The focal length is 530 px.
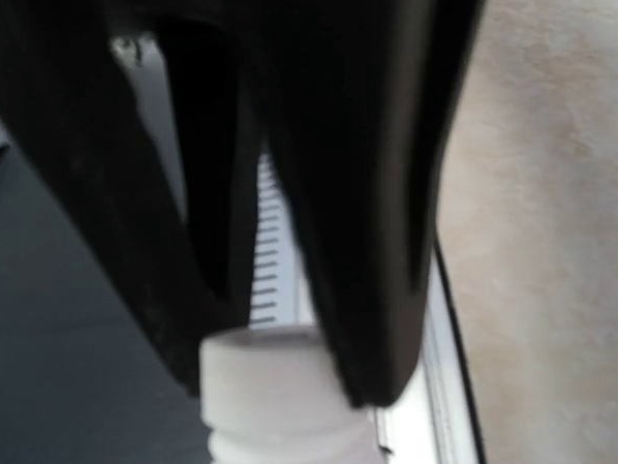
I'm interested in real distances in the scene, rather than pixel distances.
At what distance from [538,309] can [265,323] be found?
159 millimetres

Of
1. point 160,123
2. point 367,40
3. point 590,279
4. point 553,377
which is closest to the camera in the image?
point 367,40

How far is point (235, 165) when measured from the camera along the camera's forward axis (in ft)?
0.27

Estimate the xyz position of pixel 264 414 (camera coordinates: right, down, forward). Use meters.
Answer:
(-0.006, 0.023, 0.064)

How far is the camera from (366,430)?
68mm

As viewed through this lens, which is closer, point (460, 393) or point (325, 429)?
point (325, 429)

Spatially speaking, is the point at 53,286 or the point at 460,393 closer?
the point at 460,393

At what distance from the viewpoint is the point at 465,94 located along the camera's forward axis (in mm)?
426

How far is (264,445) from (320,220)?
0.109 ft

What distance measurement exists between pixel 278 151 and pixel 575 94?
42.5cm

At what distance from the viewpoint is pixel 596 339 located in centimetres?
26.1

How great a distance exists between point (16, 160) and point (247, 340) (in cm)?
56.7

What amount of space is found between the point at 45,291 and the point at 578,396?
368 millimetres

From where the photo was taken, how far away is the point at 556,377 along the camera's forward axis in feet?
0.83

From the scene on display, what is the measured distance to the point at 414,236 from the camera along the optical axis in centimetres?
6.1

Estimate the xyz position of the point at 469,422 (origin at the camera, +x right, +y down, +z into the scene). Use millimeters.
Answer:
(81, 95, 250)

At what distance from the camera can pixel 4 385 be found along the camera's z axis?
32.8 centimetres

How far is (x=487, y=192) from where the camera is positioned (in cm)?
34.8

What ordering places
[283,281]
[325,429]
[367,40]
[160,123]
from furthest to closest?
[160,123] > [283,281] > [325,429] > [367,40]

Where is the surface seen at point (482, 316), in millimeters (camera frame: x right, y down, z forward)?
(98, 48, 288)

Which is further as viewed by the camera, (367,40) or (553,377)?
(553,377)

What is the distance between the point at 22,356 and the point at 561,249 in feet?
1.21

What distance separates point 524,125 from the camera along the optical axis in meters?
0.39
